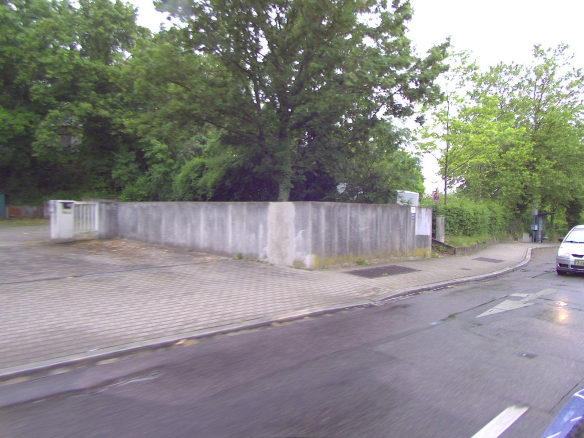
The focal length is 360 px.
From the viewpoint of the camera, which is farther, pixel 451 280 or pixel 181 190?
pixel 181 190

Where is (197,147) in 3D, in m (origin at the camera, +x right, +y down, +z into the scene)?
(-6.13, -4.45, 23.53)

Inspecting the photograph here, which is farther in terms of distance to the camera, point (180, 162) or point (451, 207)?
point (180, 162)

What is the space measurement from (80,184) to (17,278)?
27.8 m

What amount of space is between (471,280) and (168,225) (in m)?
8.81

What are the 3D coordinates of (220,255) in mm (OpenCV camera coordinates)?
(-2060, 1009, 10516)

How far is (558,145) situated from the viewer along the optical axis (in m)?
26.6

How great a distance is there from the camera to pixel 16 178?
28440mm

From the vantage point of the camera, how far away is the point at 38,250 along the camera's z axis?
9.06 meters

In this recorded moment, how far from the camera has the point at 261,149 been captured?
1310cm

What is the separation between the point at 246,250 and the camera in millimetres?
10205

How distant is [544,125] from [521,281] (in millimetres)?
29052

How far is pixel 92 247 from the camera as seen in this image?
33.1 ft

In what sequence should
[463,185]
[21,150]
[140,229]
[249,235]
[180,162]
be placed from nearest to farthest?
[249,235] < [140,229] < [180,162] < [21,150] < [463,185]

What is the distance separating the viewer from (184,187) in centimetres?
2048

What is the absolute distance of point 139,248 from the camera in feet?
34.7

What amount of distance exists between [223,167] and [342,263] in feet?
32.7

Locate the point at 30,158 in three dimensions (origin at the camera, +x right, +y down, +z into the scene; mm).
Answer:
(-20122, -4463, 28012)

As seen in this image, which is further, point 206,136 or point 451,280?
point 206,136

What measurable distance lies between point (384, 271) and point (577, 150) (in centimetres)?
2532

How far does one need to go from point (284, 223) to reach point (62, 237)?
6411 millimetres

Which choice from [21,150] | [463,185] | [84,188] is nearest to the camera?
[21,150]

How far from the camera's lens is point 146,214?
11.6 metres
